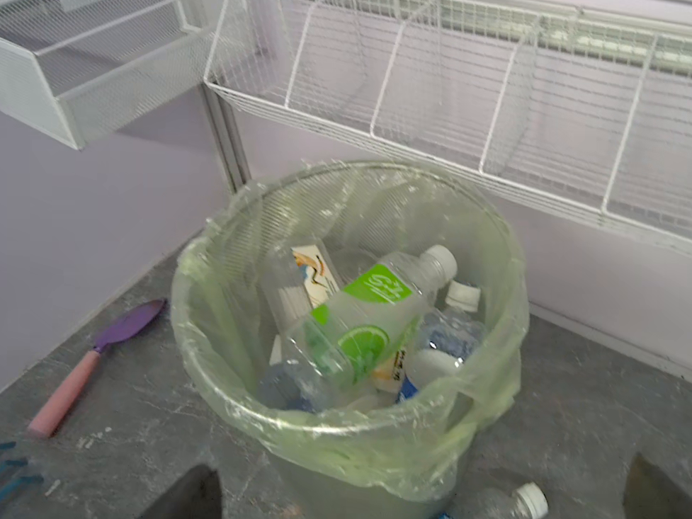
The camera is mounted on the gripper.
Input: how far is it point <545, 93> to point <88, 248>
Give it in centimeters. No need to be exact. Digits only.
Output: 68
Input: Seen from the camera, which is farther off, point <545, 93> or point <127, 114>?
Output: point <127, 114>
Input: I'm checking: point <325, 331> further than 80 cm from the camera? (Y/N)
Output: N
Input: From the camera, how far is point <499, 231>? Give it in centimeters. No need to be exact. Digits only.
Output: 39
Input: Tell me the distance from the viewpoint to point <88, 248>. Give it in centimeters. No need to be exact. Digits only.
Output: 78
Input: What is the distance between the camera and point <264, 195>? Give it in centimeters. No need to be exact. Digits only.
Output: 46
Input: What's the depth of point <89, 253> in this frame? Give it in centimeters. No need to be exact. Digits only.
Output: 78
